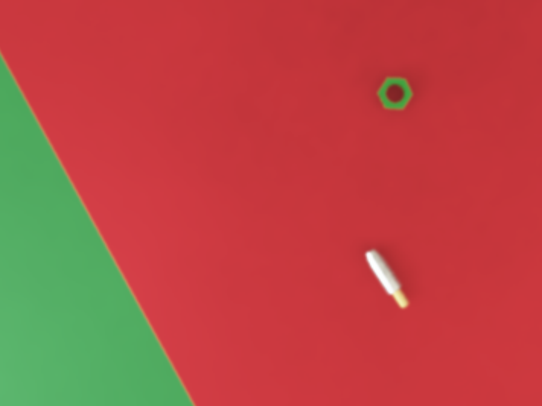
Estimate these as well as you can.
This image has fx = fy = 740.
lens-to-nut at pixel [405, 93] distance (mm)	391
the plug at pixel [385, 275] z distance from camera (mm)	402
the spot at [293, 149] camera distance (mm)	410
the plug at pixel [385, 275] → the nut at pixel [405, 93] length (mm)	100
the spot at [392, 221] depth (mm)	408
